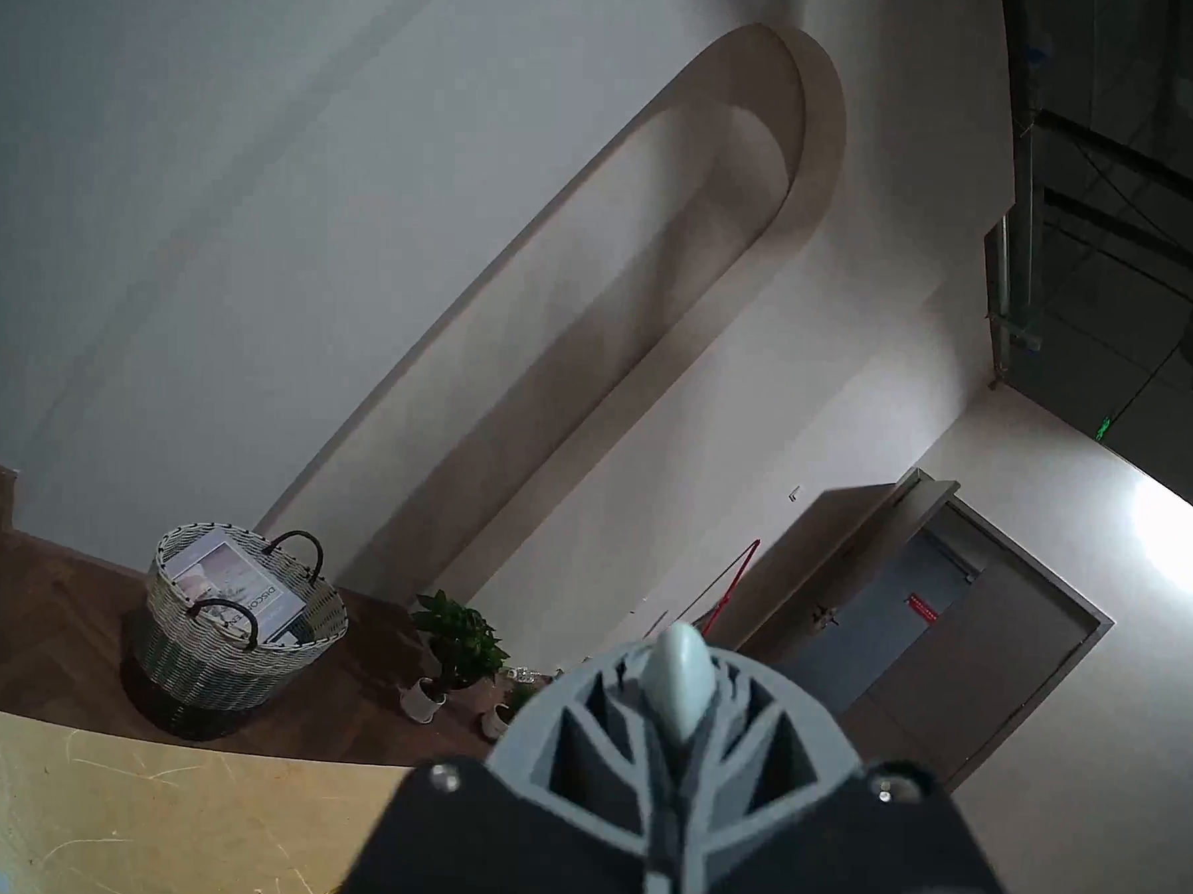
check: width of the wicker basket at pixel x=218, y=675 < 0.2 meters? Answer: Nope.
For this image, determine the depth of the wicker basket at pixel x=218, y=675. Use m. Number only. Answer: 1.093
